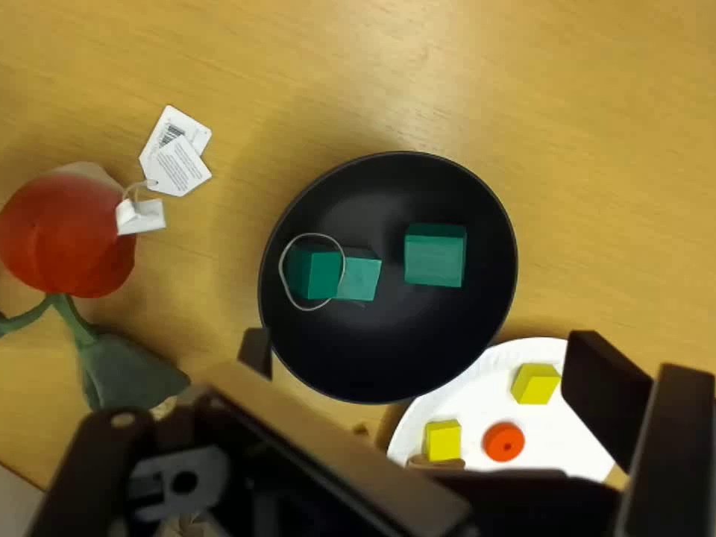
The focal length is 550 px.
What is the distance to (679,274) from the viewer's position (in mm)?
477

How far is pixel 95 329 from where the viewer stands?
1.118ft

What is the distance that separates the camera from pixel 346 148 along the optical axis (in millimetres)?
377

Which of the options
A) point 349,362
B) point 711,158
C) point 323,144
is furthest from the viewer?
point 711,158

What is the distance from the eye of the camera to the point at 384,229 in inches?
15.70

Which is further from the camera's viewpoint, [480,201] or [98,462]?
[480,201]

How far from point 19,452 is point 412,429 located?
30.6 centimetres

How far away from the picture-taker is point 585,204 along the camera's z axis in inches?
17.07

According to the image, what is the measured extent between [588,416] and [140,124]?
30.4cm

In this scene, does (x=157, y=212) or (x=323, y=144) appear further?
(x=323, y=144)

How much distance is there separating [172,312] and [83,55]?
176 millimetres

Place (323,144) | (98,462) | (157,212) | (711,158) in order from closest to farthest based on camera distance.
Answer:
(98,462), (157,212), (323,144), (711,158)

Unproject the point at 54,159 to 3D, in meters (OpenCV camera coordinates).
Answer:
(-0.192, -0.069, 0.333)

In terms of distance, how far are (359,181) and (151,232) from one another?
0.15 m

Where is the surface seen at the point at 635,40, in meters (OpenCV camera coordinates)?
(0.192, -0.159, 0.398)

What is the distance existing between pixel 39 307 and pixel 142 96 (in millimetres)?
143

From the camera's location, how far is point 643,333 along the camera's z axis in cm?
48.9

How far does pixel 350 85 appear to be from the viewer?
1.193 ft

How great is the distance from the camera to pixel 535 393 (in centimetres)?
46.1

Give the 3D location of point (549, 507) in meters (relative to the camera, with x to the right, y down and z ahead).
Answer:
(0.030, 0.038, 0.089)

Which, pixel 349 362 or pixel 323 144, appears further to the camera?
pixel 349 362

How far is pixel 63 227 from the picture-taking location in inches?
11.12

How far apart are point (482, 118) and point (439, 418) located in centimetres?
24.3
